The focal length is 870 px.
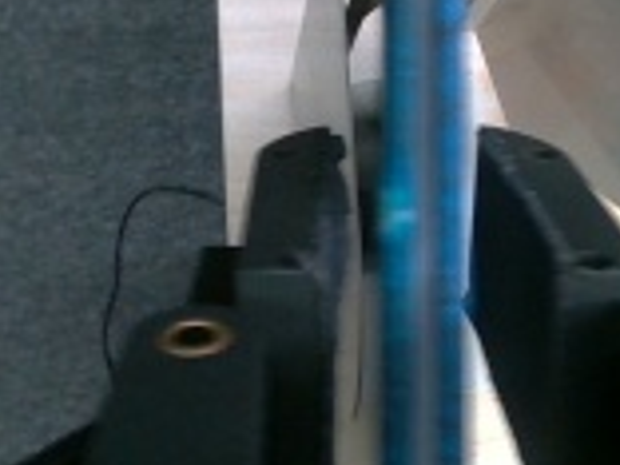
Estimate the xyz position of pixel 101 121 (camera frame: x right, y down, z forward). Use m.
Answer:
(-0.249, -0.135, 1.030)

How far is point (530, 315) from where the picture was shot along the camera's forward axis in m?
0.084

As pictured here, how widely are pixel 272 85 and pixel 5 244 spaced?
71.6cm

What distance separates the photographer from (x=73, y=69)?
1036 mm

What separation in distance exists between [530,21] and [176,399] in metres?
0.272

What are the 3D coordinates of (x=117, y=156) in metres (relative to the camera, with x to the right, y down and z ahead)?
(-0.228, -0.091, 1.025)

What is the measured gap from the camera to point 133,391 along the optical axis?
0.067 m

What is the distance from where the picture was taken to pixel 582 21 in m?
0.274

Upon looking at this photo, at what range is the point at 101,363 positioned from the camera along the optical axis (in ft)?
3.250

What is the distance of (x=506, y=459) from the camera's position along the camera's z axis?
35.7cm

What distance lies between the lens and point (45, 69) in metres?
1.033

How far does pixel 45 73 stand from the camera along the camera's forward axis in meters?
1.032

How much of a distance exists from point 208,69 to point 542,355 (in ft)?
3.295

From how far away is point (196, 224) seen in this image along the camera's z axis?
1.022 meters

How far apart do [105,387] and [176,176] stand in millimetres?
251

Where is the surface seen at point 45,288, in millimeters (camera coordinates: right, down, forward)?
(-299, 61, 996)
